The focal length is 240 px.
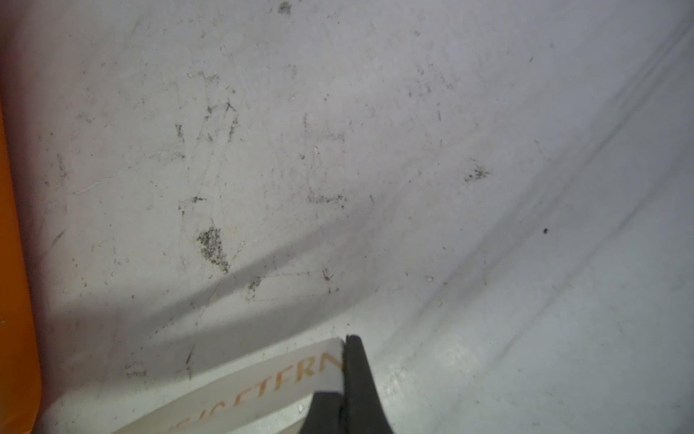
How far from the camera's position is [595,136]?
127 millimetres

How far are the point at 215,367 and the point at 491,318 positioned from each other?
0.510ft

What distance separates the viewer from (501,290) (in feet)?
0.419

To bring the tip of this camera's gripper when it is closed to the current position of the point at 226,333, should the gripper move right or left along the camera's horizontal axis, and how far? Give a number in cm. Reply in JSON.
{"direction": "left", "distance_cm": 6.7}

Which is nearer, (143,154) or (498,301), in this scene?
(498,301)

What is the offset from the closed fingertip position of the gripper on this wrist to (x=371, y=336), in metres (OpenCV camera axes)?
(0.017, 0.014, 0.039)

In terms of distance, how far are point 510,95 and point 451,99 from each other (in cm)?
3.1

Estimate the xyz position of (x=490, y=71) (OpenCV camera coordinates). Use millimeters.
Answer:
(82, -72, 134)

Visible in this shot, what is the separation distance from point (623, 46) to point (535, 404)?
7.08 inches

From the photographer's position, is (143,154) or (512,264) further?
(143,154)

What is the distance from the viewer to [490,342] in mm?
127

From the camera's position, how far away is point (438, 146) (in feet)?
0.443

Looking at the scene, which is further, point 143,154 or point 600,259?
point 143,154

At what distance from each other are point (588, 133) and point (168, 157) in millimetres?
238

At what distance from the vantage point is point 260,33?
14.9cm

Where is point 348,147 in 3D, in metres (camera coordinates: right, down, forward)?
(0.004, -0.033, 0.140)

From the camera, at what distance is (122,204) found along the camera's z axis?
0.152m

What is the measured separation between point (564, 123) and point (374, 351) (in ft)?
0.500

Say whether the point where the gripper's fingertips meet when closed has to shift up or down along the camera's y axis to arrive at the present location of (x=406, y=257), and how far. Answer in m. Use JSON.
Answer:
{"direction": "up", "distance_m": 0.026}

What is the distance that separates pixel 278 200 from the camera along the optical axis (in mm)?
143

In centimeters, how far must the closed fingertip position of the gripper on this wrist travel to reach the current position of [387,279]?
5.0

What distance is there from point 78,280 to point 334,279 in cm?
16.2

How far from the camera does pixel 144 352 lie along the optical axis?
146 mm

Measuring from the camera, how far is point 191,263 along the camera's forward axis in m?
0.146

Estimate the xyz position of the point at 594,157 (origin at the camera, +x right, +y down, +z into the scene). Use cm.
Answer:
(13.1, -2.6, 12.7)
